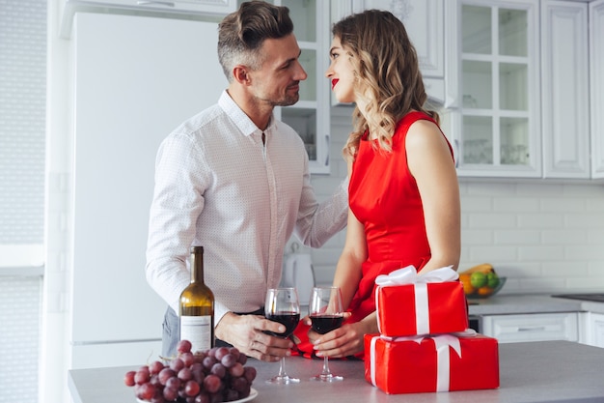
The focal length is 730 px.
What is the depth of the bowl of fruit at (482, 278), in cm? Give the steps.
Edges: (464, 293), (506, 277)
Actual span ≈ 22.4 cm
Span in pixels = sqrt((506 - 464)^2 + (293 - 277)^2) = 45 px
Depth = focal length * actual span / span in pixels = 730 * 22.4 / 45 = 363.4 cm
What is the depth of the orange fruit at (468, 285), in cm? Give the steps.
Edges: (463, 273), (469, 294)
Actual span ≈ 11.0 cm
Span in pixels = sqrt((469 - 463)^2 + (294 - 273)^2) = 22 px
Depth = focal length * actual span / span in pixels = 730 * 11.0 / 22 = 365.0 cm
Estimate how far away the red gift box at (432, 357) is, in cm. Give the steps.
Edges: (364, 366), (499, 358)
Actual span ≈ 26.9 cm
Span in pixels = sqrt((499 - 364)^2 + (366 - 358)^2) = 135 px
Depth = focal length * actual span / span in pixels = 730 * 26.9 / 135 = 145.5 cm
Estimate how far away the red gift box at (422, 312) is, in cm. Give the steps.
Edges: (376, 312), (467, 305)
Actual span ≈ 18.1 cm
Span in pixels = sqrt((467 - 376)^2 + (312 - 305)^2) = 91 px
Depth = focal length * actual span / span in pixels = 730 * 18.1 / 91 = 145.2 cm
